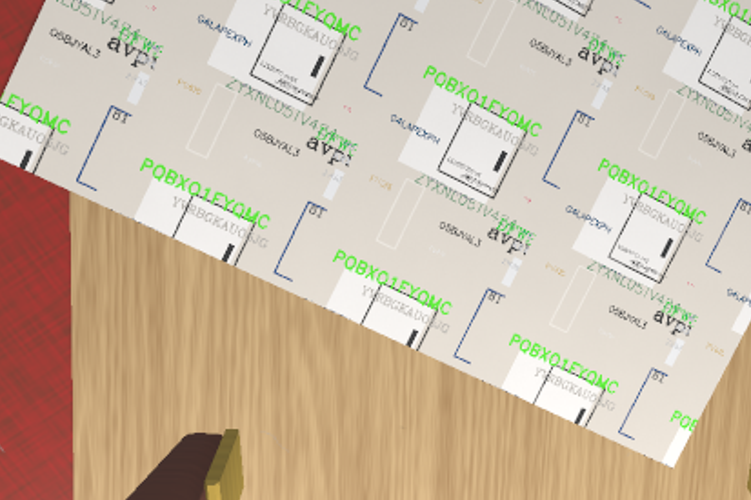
**Do we move right or left to line up with the spot at [193, 284]?**
Left

**From the tips of the fingers, how far forward along the approach axis is the sheet of paper seen at [493, 46]?**
Around 125 millimeters

**Along the approach direction, how far must the gripper still advance to reach the spot at [193, 284]?**
Around 99 millimeters

